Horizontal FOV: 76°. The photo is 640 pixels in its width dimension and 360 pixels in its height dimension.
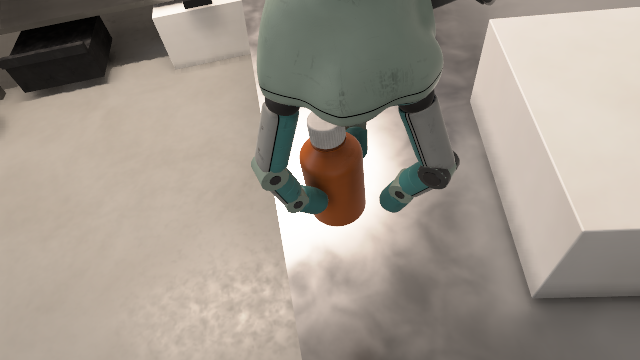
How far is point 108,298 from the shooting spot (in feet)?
4.919

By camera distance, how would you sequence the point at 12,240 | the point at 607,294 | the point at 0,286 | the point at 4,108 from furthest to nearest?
the point at 4,108
the point at 12,240
the point at 0,286
the point at 607,294

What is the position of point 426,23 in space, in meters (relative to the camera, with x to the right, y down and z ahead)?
(0.047, -0.070, 0.183)

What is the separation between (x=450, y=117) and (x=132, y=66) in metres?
2.285

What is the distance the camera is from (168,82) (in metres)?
2.279

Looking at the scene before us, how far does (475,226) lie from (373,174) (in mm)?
149

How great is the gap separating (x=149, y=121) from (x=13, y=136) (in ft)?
2.377

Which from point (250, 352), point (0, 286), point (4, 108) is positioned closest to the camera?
point (250, 352)

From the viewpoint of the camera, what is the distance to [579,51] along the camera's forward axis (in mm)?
473

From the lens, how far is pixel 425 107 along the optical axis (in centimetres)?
19.9

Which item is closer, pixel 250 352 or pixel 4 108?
pixel 250 352

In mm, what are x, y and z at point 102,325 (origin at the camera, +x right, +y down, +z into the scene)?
(-762, 510, 1437)

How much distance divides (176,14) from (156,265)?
4.270 ft

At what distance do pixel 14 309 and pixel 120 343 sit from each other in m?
0.471

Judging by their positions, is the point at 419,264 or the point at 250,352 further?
the point at 250,352

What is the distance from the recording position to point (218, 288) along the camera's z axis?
1479 mm

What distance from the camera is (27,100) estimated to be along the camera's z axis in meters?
2.310

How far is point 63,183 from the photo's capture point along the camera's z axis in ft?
6.174

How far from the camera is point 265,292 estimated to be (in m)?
1.451

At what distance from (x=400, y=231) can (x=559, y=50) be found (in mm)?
282

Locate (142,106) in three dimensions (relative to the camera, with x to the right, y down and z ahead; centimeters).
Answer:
(-93.9, -38.9, 217.1)

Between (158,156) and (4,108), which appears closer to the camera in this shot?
(158,156)

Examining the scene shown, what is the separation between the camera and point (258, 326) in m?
1.379
